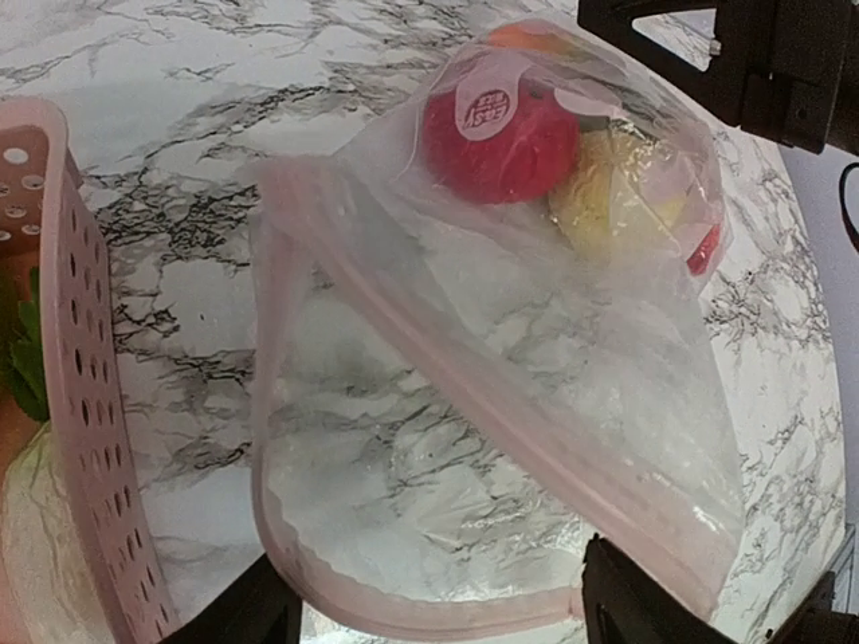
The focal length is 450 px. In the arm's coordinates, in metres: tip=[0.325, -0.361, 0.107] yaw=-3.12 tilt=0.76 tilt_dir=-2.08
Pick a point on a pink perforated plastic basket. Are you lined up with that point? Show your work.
Pink perforated plastic basket: pixel (78, 403)
Going straight down, the gripper lands at: (344, 503)
Gap right in the picture ≈ -0.088 m
Gap up in the picture ≈ 0.036 m
Picture right, in the arm's axes = (cos(yaw), sin(yaw)) = (cos(-3.12), sin(-3.12)) = (-1.000, -0.022)
Picture up, in the arm's axes = (-sin(yaw), cos(yaw)) = (0.022, -1.000)
Move = gap right × picture right + gap up × picture up = -0.088 × (-1.000, -0.022) + 0.036 × (0.022, -1.000) = (0.089, -0.034) m
Goal = tip + move = (0.325, -0.361) + (0.089, -0.034) = (0.414, -0.395) m
Distance to move = √(0.089² + (-0.034)²) = 0.095 m
Lined up (within 0.02 m)? 0.095 ≥ 0.02, so no
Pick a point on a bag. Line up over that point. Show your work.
Bag: pixel (487, 388)
Going straight down, the gripper lands at: (344, 503)
Gap right in the picture ≈ 0.069 m
Gap up in the picture ≈ 0.052 m
Picture right, in the arm's axes = (cos(yaw), sin(yaw)) = (cos(-3.12), sin(-3.12)) = (-1.000, -0.022)
Picture up, in the arm's axes = (-sin(yaw), cos(yaw)) = (0.022, -1.000)
Move = gap right × picture right + gap up × picture up = 0.069 × (-1.000, -0.022) + 0.052 × (0.022, -1.000) = (-0.068, -0.054) m
Goal = tip + move = (0.325, -0.361) + (-0.068, -0.054) = (0.257, -0.415) m
Distance to move = √((-0.068)² + (-0.054)²) = 0.087 m
Lined up to begin with (within 0.02 m)? 0.087 ≥ 0.02, so no
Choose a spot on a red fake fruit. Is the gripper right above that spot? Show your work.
Red fake fruit: pixel (514, 167)
Going straight down, the gripper lands at: (344, 503)
Gap right in the picture ≈ 0.059 m
Gap up in the picture ≈ 0.142 m
Picture right, in the arm's axes = (cos(yaw), sin(yaw)) = (cos(-3.12), sin(-3.12)) = (-1.000, -0.022)
Picture up, in the arm's axes = (-sin(yaw), cos(yaw)) = (0.022, -1.000)
Move = gap right × picture right + gap up × picture up = 0.059 × (-1.000, -0.022) + 0.142 × (0.022, -1.000) = (-0.056, -0.143) m
Goal = tip + move = (0.325, -0.361) + (-0.056, -0.143) = (0.269, -0.504) m
Distance to move = √((-0.056)² + (-0.143)²) = 0.154 m
Lined up (within 0.02 m)? 0.154 ≥ 0.02, so no
